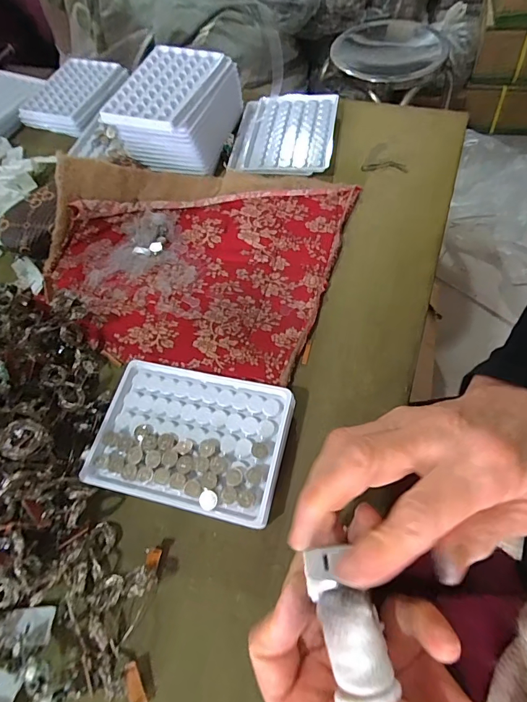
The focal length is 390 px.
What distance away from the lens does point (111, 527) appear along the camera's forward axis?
0.274 metres

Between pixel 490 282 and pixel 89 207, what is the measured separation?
1.179 m

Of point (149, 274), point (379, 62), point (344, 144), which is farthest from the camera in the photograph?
point (379, 62)

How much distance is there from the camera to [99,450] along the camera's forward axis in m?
0.276

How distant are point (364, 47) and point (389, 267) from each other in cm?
86.5

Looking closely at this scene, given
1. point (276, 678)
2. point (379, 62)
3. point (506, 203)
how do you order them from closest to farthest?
point (276, 678)
point (379, 62)
point (506, 203)

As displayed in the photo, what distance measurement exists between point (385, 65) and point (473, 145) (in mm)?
503

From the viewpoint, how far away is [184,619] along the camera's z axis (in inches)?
9.65

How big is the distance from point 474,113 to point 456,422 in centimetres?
179.5

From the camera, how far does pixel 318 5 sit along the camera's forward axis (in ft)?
3.996

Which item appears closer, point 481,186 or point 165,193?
point 165,193

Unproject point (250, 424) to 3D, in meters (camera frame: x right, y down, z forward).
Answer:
(-0.009, 0.052, 0.278)

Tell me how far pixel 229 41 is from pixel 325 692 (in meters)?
1.622

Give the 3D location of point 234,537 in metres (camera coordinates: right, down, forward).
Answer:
(-0.019, 0.126, 0.265)

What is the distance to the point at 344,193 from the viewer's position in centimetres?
39.1

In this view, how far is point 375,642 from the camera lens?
161mm

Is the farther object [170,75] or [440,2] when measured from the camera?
[440,2]

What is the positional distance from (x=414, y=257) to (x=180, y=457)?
278mm

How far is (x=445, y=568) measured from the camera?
163 millimetres

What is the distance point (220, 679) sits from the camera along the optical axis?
22.8 centimetres

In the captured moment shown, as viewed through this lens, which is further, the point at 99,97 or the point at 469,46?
the point at 469,46

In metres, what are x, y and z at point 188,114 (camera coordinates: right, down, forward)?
(-0.073, -0.232, 0.387)

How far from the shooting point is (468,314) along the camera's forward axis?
44.85 inches
